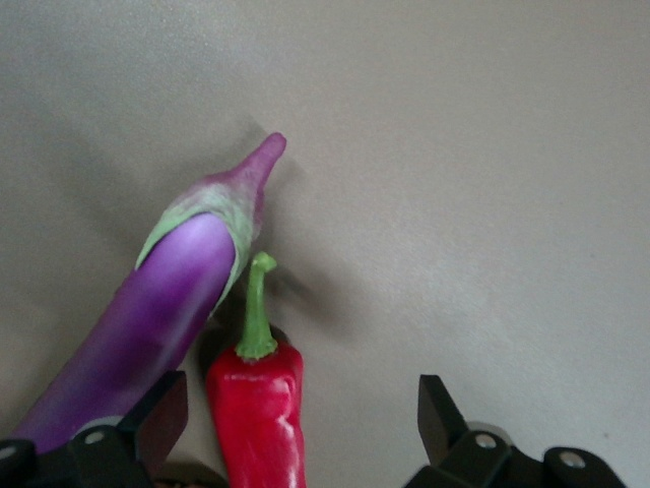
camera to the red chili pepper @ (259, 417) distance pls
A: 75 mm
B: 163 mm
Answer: B
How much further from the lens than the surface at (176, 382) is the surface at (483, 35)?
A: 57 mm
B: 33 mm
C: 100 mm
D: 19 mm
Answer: B
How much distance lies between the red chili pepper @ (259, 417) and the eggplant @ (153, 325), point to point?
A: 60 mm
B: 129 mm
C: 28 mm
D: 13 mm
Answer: A
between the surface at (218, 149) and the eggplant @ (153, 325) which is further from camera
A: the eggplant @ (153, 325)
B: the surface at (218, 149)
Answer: B
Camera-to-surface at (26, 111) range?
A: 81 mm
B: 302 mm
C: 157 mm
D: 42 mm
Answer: C
